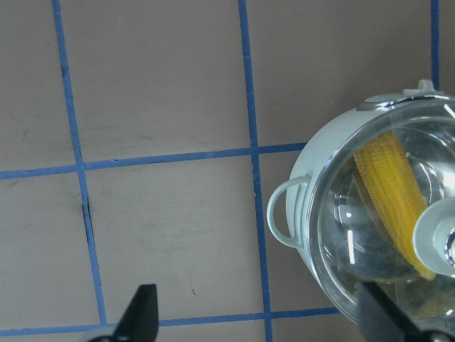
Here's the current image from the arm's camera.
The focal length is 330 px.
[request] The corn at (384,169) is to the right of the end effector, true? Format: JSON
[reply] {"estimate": true}
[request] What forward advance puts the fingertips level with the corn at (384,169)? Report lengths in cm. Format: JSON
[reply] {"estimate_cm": 19.4}
